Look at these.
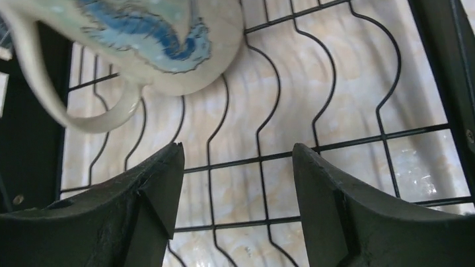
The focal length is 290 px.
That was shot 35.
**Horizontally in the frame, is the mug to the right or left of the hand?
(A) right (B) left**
(B) left

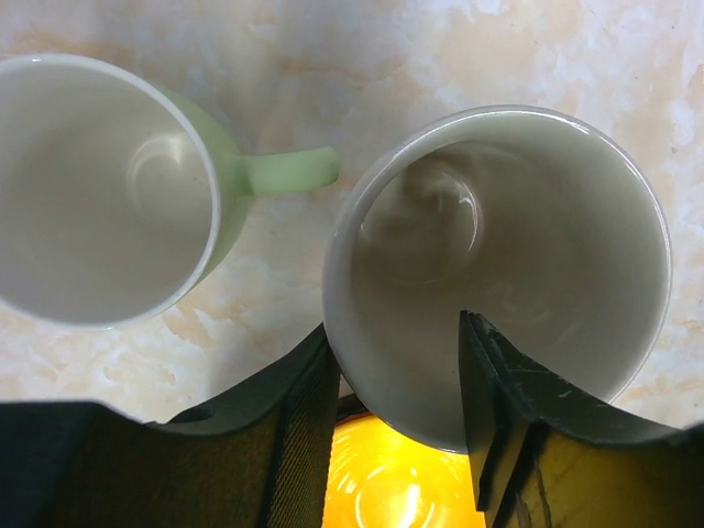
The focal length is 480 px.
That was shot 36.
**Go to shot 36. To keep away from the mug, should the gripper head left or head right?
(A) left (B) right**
(B) right

